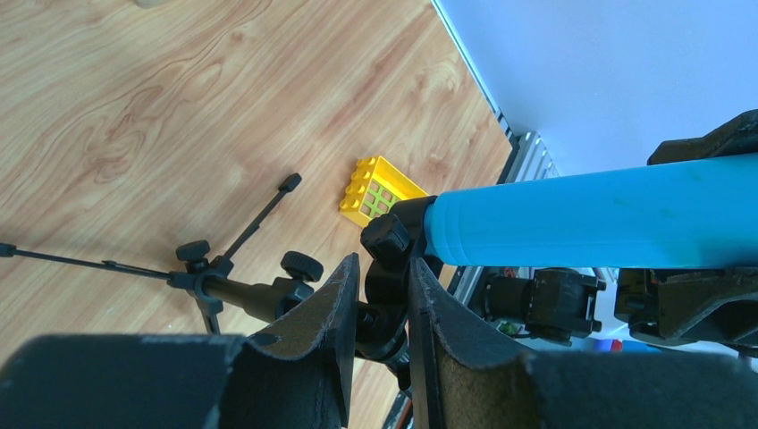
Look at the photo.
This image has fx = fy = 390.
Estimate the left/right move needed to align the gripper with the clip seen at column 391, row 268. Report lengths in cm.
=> 0.4 right
